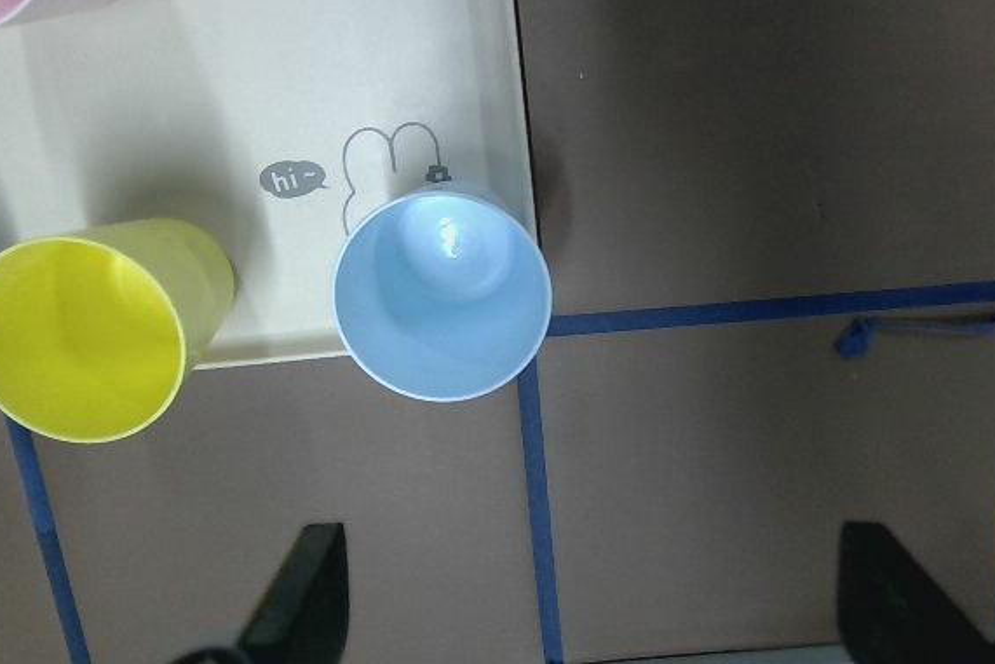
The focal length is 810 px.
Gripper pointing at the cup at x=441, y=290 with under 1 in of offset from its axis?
no

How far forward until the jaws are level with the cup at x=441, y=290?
Close to 20.2 cm.

